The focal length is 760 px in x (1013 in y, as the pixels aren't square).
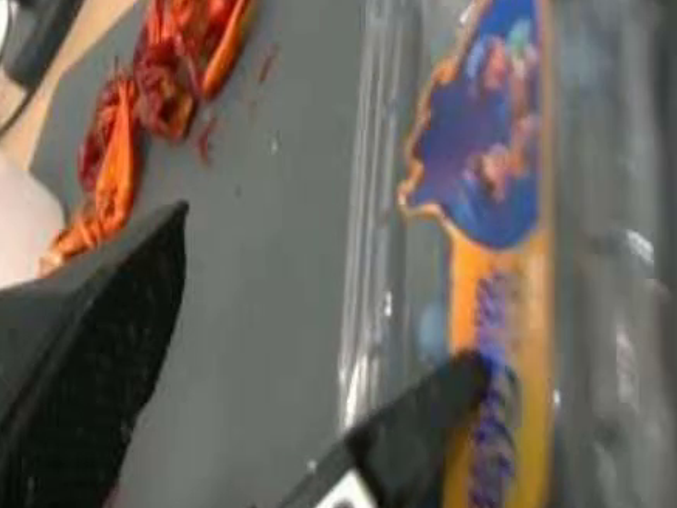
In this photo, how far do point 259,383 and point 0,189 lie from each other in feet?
0.901

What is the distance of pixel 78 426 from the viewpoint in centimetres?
9.3

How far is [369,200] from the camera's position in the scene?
0.994 feet

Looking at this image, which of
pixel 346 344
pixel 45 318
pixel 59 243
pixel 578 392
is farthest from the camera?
pixel 59 243

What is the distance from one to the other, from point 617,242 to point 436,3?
0.440 ft

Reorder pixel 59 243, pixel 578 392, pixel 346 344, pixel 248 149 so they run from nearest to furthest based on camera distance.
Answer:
pixel 578 392 → pixel 346 344 → pixel 248 149 → pixel 59 243

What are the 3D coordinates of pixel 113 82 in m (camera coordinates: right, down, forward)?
(-0.149, -0.087, 0.524)

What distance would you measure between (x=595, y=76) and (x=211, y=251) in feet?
0.721

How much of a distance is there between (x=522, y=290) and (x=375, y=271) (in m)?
0.091

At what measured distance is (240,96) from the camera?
0.421 m

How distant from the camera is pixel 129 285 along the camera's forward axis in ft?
0.345

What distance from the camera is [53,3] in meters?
0.762

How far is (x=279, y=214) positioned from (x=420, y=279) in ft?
0.348

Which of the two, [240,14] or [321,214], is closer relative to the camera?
[321,214]

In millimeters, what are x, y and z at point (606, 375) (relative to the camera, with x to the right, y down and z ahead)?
(72, 25, 197)

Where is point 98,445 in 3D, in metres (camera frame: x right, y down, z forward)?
(-0.029, 0.017, 0.098)

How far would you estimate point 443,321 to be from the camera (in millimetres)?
249

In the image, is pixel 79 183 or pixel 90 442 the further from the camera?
pixel 79 183

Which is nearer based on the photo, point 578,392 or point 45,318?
point 45,318

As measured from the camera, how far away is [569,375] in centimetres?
20.5

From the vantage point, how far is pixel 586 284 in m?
0.209

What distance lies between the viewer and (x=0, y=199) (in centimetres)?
51.1
